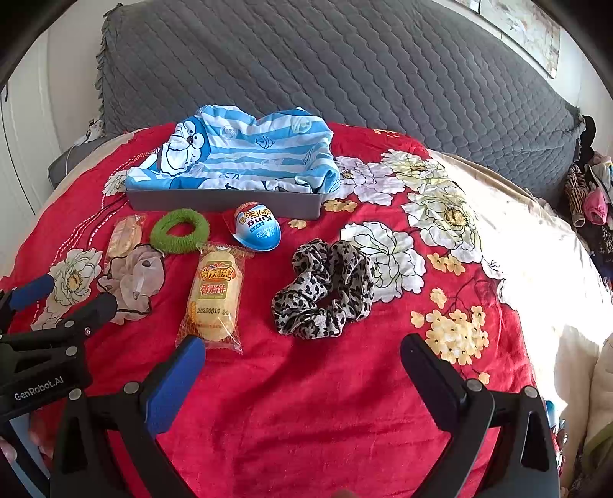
> Checking: how far is the spot at 450,125 from my camera right now?
0.555 m
> At what distance from the camera does the spot at 233,357 appear?
0.172 m
> what depth is the spot at 179,147 at
0.347 m
> Is the spot at 181,181 in excess of 0.2 m from the lens?
yes
> Need the farther of the spot at 506,290 and the spot at 411,118 from the camera.
the spot at 411,118
